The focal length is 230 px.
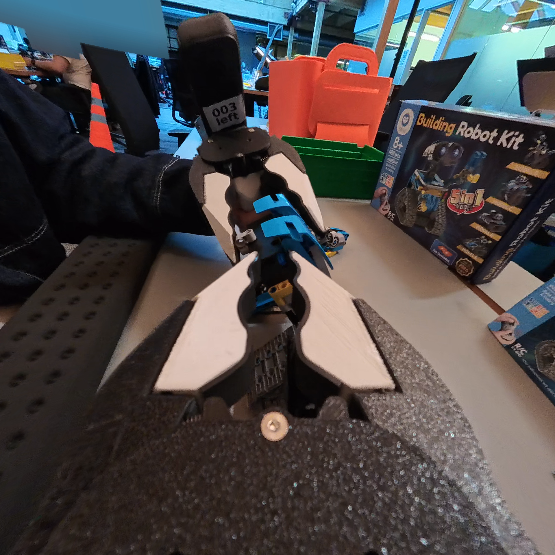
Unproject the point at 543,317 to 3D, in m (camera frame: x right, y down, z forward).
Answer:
(0.302, 0.046, 0.265)

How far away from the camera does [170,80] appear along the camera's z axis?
8.553 ft

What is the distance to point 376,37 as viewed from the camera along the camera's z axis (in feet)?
13.588

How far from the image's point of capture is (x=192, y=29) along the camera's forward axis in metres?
0.167

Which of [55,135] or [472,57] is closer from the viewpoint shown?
[55,135]

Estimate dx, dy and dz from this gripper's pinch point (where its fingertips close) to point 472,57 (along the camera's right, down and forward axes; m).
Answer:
(0.759, -0.840, 0.754)

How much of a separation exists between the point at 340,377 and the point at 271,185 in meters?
0.198

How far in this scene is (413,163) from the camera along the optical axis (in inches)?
18.46

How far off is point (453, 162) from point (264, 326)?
41.6 cm

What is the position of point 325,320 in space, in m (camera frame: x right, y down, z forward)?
(0.017, 0.016, 0.085)

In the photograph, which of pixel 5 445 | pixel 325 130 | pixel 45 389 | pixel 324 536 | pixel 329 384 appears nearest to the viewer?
pixel 324 536

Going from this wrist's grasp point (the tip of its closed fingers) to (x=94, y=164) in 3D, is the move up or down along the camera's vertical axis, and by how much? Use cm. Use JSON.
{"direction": "up", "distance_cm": 13.8}

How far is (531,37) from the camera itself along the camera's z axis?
319.6 cm

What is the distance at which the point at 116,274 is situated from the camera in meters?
0.286

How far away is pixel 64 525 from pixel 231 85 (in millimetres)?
266

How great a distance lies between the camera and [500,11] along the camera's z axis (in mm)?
3666

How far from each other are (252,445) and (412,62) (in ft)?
24.192

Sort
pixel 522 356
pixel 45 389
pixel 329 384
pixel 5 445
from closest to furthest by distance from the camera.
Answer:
pixel 329 384
pixel 5 445
pixel 45 389
pixel 522 356

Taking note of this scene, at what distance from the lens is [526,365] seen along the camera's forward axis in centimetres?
27.1

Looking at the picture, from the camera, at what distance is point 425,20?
4706 millimetres

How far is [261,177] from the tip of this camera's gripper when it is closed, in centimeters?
12.5

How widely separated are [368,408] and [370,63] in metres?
0.913

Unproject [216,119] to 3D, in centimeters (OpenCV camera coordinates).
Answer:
(-6.0, -15.6, 23.0)

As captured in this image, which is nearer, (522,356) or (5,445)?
(5,445)

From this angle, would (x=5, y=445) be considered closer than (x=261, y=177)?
Yes

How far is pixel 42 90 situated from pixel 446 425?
3.862 metres

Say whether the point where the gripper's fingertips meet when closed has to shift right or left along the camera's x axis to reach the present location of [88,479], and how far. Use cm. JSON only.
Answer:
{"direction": "left", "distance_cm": 3.7}
